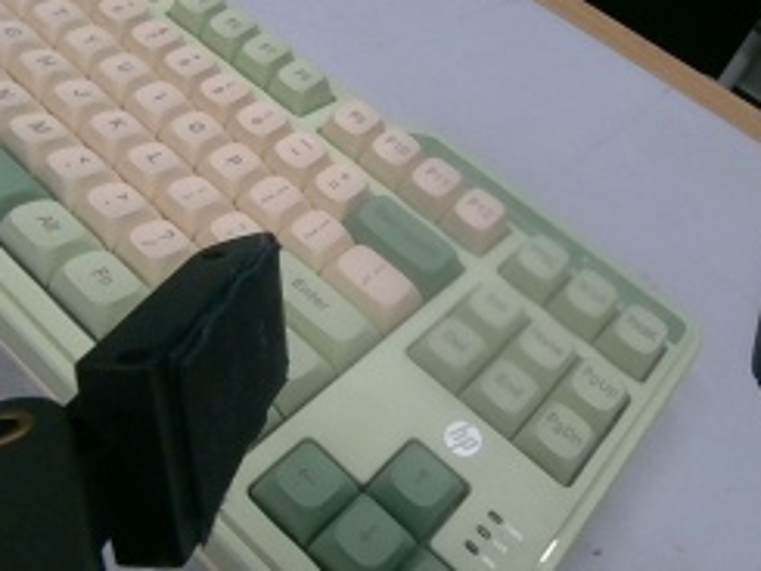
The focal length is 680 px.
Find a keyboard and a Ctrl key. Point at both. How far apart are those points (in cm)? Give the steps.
Keyboard: pixel (82, 125), depth: about 21.1 cm
Ctrl key: pixel (97, 287), depth: about 17.2 cm
Difference across the image: about 5.6 cm
Depth difference = 21.1 - 17.2 = 3.9 cm
Total distance = sqrt(difference across the image^2 + depth difference^2) = sqrt(5.6^2 + 3.9^2) = 6.8 cm
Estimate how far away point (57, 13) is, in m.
0.241
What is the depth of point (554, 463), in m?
0.179
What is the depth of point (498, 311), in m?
0.202
